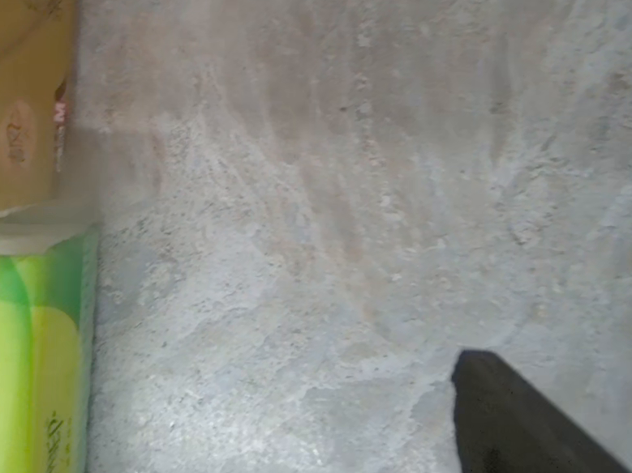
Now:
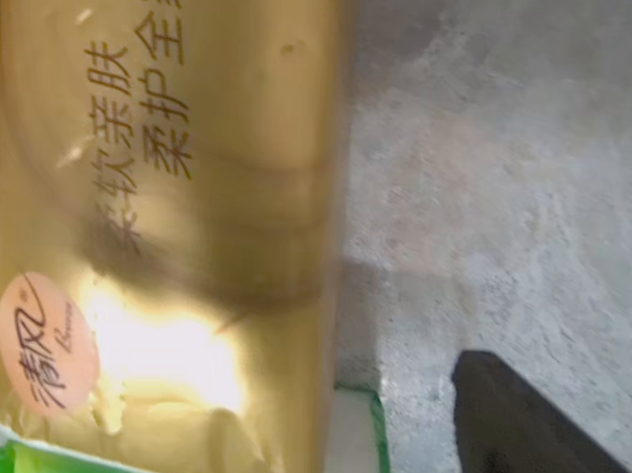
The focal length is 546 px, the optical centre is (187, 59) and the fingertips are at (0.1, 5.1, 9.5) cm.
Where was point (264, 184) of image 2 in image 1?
out of view
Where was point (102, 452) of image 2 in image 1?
out of view
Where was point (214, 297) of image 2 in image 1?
out of view
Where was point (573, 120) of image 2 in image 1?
[218, 11]
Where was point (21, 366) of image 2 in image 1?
out of view
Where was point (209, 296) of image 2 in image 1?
out of view
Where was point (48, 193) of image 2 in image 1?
out of view
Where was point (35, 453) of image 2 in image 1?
out of view
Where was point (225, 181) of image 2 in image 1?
out of view
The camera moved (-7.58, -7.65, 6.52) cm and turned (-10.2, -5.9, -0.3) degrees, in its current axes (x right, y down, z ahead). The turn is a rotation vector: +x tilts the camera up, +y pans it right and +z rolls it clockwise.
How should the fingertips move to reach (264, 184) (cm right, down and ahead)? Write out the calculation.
Same point in image 1: out of view, so can't triangulate
Depth by eye ≈ 11.0 cm
Right of the camera ≈ 1.6 cm
Down from the camera ≈ 2.3 cm
From the fingertips = (right, down, depth) − fingertips = (1.6, 2.3, 11.0) − (0.1, 5.1, 9.5) = (1.5, -2.8, 1.5) cm
Between the fingers? no
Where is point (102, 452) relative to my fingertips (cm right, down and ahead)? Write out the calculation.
Same point in image 1: out of view, so can't triangulate
Depth by eye ≈ 12.5 cm
Right of the camera ≈ -1.9 cm
Down from the camera ≈ 8.4 cm
From the fingertips = (right, down, depth) − fingertips = (-1.9, 8.4, 12.5) − (0.1, 5.1, 9.5) = (-2.0, 3.3, 3.0) cm
Between the fingers? no
